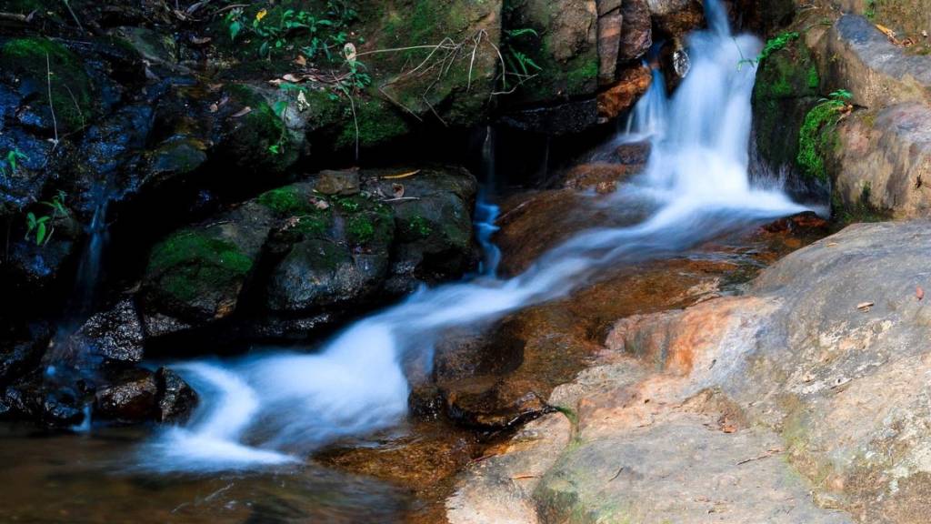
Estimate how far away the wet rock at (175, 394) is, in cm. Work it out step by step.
Edge pixels: (166, 367), (166, 423)
Physical size ≈ 38.8 cm
Apparent size = 423 − 367 = 56 px
Focal length ≈ 820 px
Distance from the camera = focal length × physical size ÷ apparent size = 820 × 38.8 ÷ 56 = 568.1 cm
